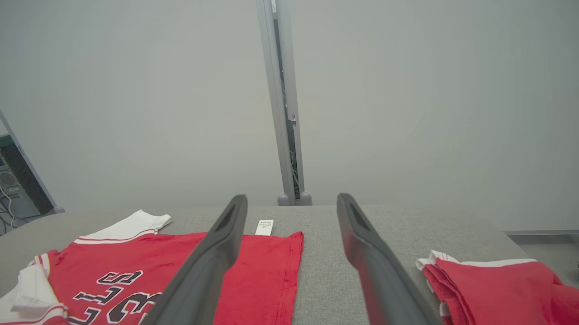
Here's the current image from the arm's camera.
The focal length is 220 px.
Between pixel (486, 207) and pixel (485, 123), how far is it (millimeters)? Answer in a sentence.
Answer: The real-world distance between pixel (485, 123) and pixel (486, 207) is approximately 273 millimeters.
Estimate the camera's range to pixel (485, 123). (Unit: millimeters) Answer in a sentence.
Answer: The z-distance from the camera to pixel (485, 123) is 561 millimeters.
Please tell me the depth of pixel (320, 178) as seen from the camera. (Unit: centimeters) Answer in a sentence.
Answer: Pixel (320, 178) lies at roughly 71.0 centimeters from the camera.
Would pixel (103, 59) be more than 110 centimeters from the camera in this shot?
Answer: No
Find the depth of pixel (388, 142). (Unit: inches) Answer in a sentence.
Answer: The z-distance from the camera to pixel (388, 142) is 24.7 inches.
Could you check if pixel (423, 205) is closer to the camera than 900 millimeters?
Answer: Yes
